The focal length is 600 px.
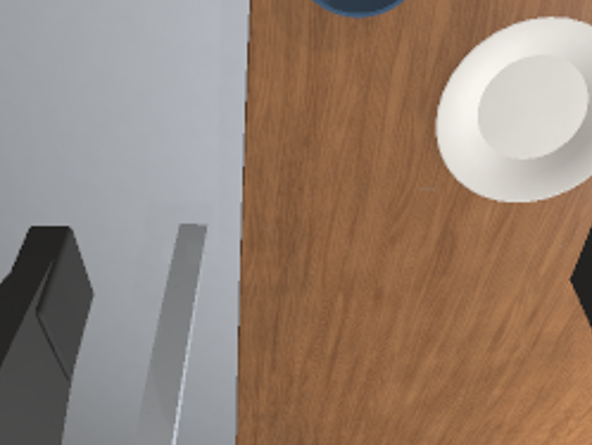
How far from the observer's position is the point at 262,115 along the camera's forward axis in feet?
1.798

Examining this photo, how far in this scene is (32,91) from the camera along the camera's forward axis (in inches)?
56.83

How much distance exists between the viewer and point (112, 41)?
4.460 feet

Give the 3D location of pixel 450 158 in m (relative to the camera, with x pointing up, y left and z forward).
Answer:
(0.061, -0.148, 0.557)

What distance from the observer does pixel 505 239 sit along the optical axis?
651 millimetres

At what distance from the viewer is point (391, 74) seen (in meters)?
0.520

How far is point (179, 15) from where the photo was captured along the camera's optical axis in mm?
1320

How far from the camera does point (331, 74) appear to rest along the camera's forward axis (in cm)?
52.0

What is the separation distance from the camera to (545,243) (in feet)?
2.152

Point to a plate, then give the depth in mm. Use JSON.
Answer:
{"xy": [533, 110], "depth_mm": 537}
